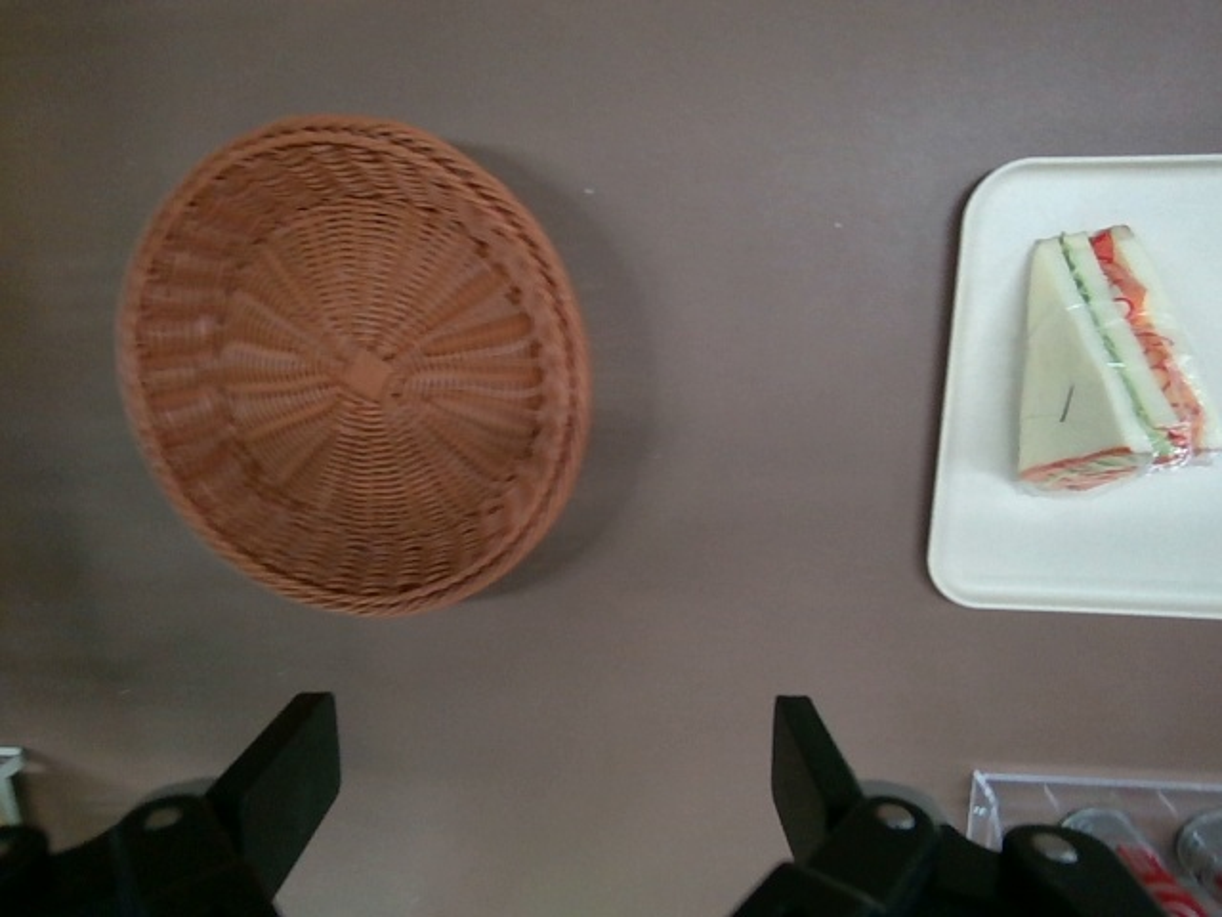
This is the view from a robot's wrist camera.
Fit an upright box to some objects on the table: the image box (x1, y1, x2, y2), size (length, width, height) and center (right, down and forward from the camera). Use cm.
- brown wicker basket: [118, 117, 590, 615]; [28.3, 28.2, 5.8]; [-15.2, -5.1, 46.0] cm

